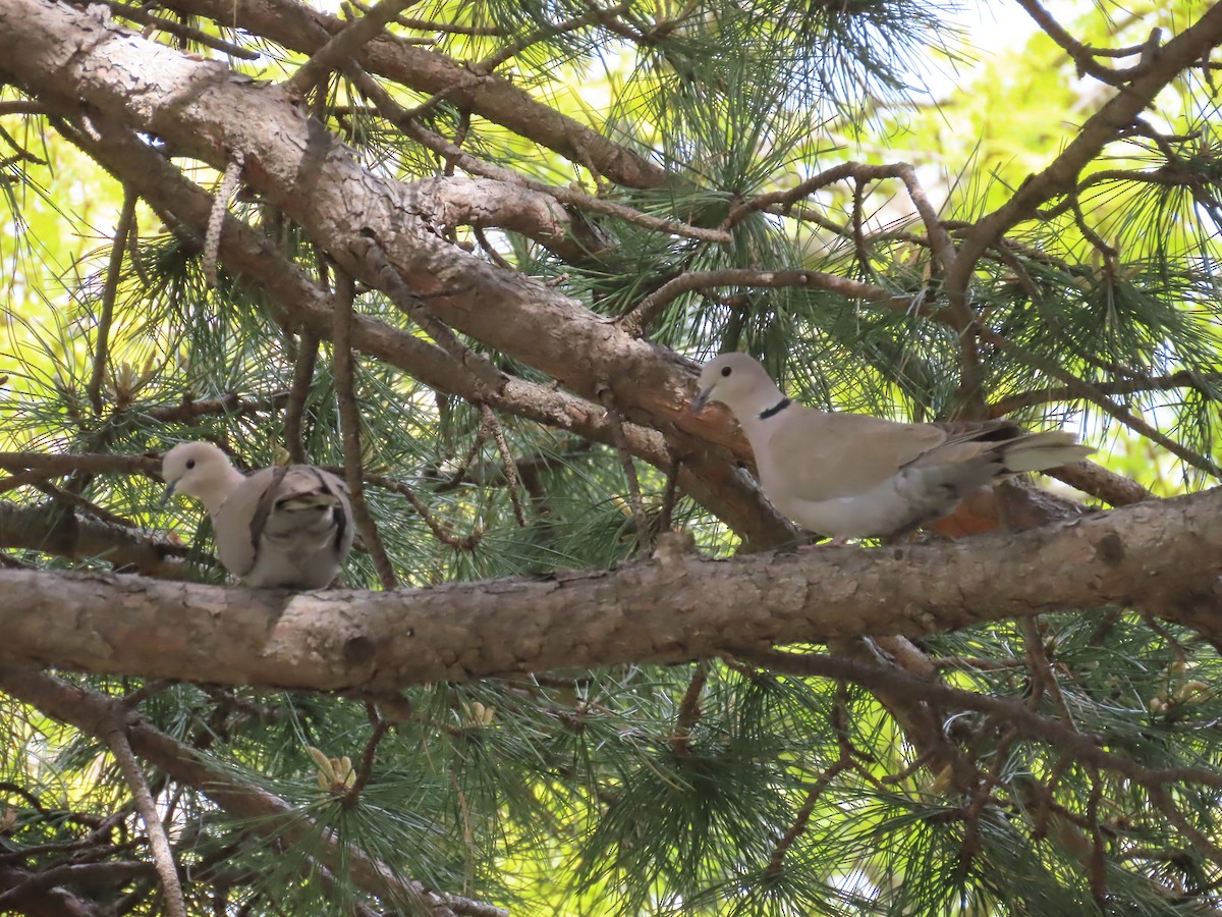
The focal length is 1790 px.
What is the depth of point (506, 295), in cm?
141.3
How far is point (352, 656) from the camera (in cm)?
122.6
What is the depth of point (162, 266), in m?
1.608
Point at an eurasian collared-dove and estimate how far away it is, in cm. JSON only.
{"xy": [868, 456], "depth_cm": 129.3}
